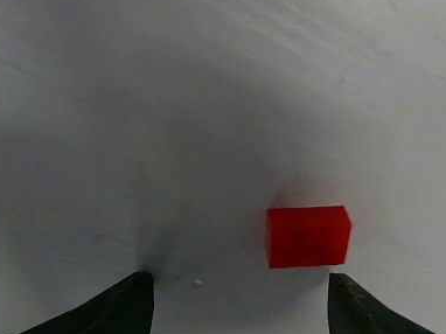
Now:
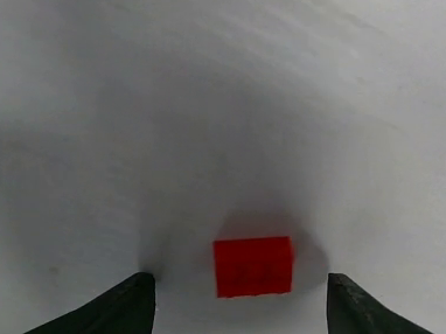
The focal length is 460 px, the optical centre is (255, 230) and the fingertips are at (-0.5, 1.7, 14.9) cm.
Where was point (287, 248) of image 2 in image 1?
[341, 218]
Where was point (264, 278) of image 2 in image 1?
[319, 248]
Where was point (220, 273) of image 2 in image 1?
[273, 243]
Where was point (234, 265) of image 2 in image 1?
[288, 234]
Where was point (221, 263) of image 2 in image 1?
[275, 232]
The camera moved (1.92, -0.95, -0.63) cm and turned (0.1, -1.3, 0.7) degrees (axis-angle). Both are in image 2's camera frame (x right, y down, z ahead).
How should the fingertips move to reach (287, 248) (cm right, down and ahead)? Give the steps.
Match in image 1: (341, 218)
Lens distortion: small
Without the rotation = (341, 218) rotated by (-0.1, 1.3, -0.7) degrees = (352, 218)
Shift in x = 352 - 287 = 65 px
Pixels from centre = 352 - 255 = 97 px
Depth = (focal length * move right - pixels from centre * move ahead) / shift = (460 * 1.92 - 97 * (-0.63)) / 65 = (883.2 - (-61.11)) / 65 = 944.31 / 65 = 14.5 cm
Right of the camera = (x - centre x) * depth / focal length = (287 - 255) * 14.5 / 460 = 1.0 cm
Down from the camera = (y - centre y) * depth / focal length = (248 - 230) * 14.5 / 460 = 0.6 cm
Offset = (right, down, depth) - fingertips = (1.0, 0.6, 14.5) - (-0.5, 1.7, 14.9) = (1.5, -1.1, -0.4) cm
If I closed now, would that point be between the fingertips? maybe
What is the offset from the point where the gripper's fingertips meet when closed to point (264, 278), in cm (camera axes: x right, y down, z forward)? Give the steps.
Match in image 1: (319, 248)
Lens distortion: small
Without the rotation = (319, 248) rotated by (-0.1, 1.3, -0.7) degrees = (330, 248)
Shift in x = 330 - 264 = 66 px
Pixels from centre = 330 - 255 = 75 px
Depth = (focal length * move right - pixels from centre * move ahead) / shift = (460 * 1.92 - 75 * (-0.63)) / 66 = (883.2 - (-47.25)) / 66 = 930.45 / 66 = 14.1 cm
Right of the camera = (x - centre x) * depth / focal length = (264 - 255) * 14.1 / 460 = 0.3 cm
Down from the camera = (y - centre y) * depth / focal length = (278 - 230) * 14.1 / 460 = 1.5 cm
Offset = (right, down, depth) - fingertips = (0.3, 1.5, 14.1) - (-0.5, 1.7, 14.9) = (0.8, -0.2, -0.8) cm
If I closed now, would that point be between the fingertips? yes
